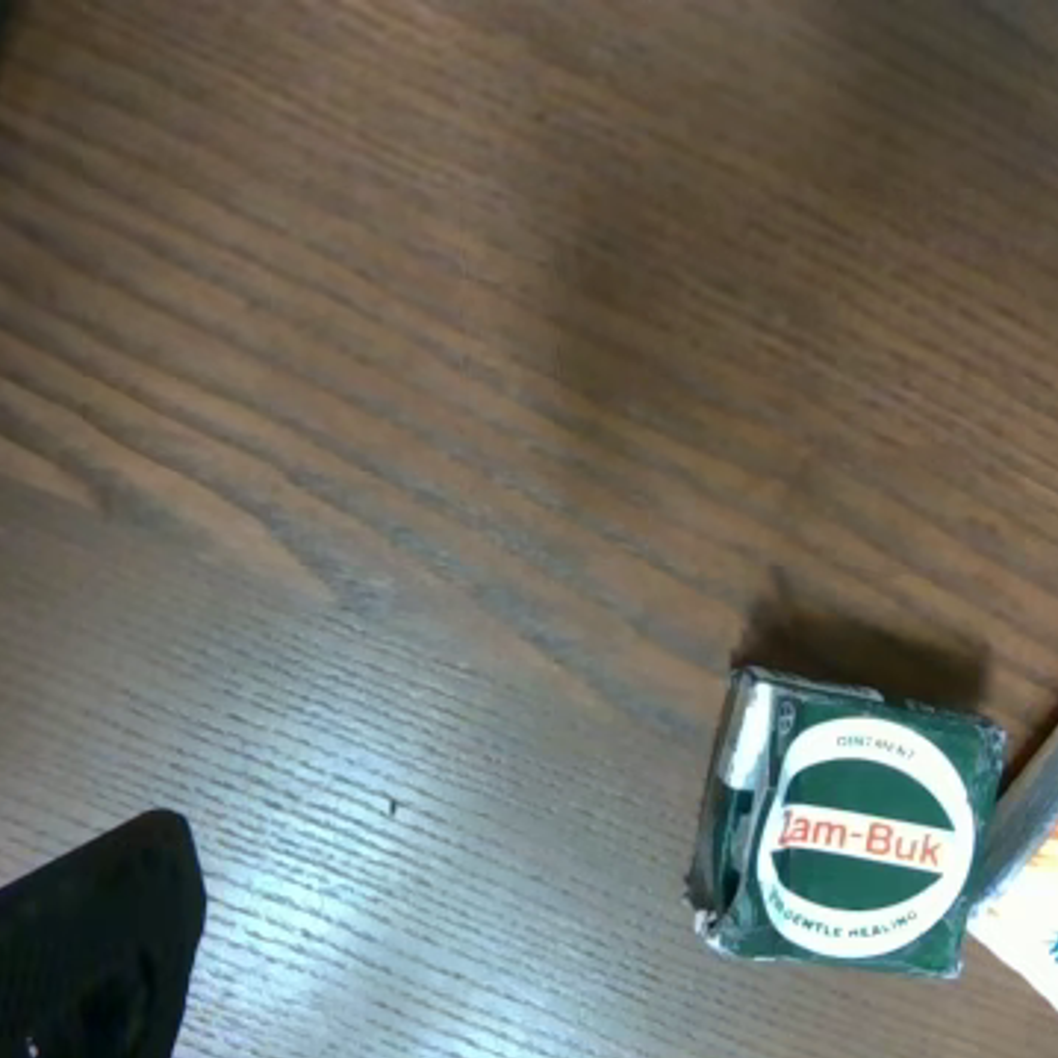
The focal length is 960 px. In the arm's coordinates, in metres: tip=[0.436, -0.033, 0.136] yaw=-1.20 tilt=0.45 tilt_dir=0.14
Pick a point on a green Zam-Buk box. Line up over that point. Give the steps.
Green Zam-Buk box: pixel (856, 776)
Going straight down, the gripper lands at: (588, 656)
Offset right in the picture ≈ 0.059 m
Offset up in the picture ≈ -0.023 m
Picture right, in the arm's axes = (cos(yaw), sin(yaw)) = (cos(-1.20), sin(-1.20)) = (0.362, -0.932)
Picture up, in the arm's axes = (-sin(yaw), cos(yaw)) = (0.932, 0.362)
Move = offset right · picture right + offset up · picture up = 0.059 · (0.362, -0.932) + (-0.023) · (0.932, 0.362) = (0.000, -0.063) m
New position = tip + move = (0.436, -0.033) + (0.000, -0.063) = (0.436, -0.096) m
Length of the move = √(0.000² + (-0.063)²) = 0.063 m
Lined up before the move (within 0.02 m)? 0.063 ≥ 0.02, so no
